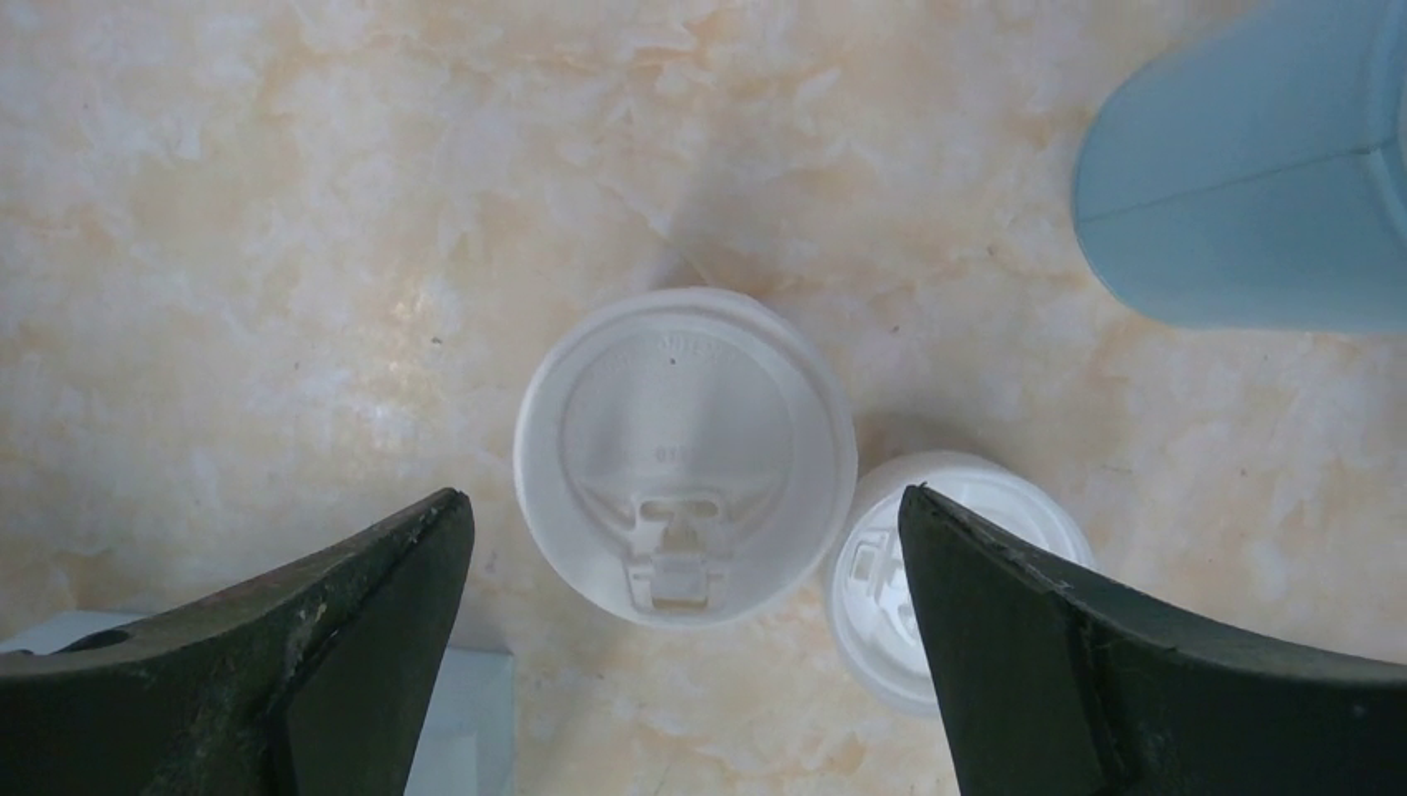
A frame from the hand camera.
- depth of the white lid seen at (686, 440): 18 centimeters
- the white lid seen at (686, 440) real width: 9 centimeters
